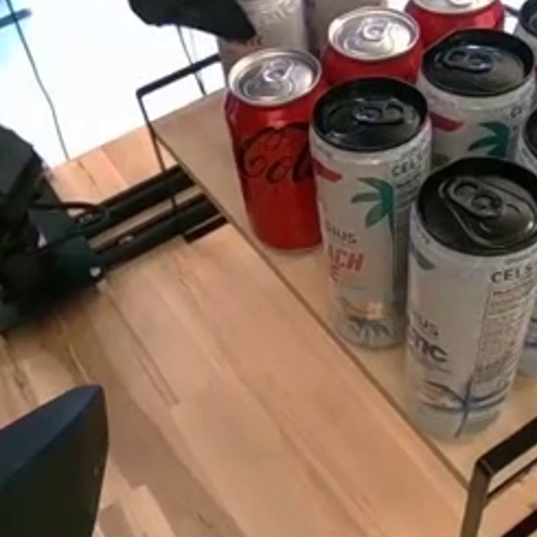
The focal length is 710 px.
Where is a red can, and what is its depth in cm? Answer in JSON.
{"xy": [272, 77], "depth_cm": 41.2}
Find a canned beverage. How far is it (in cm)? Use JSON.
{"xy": [371, 132], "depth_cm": 32.2}
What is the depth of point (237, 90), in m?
0.410
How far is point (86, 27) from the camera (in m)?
2.605
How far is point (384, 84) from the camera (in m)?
0.339
